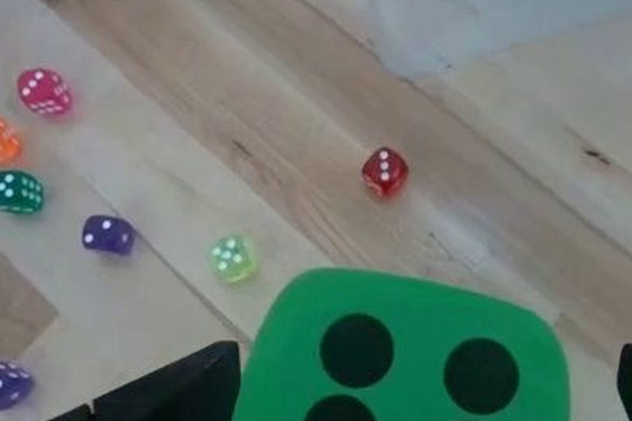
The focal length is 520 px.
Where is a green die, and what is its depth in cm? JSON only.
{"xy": [13, 185], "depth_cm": 20.1}
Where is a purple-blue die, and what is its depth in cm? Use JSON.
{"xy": [2, 383], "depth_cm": 18.9}
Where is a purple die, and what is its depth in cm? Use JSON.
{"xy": [109, 233], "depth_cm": 19.7}
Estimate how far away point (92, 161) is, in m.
0.22
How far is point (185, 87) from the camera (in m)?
0.22
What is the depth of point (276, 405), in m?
0.12
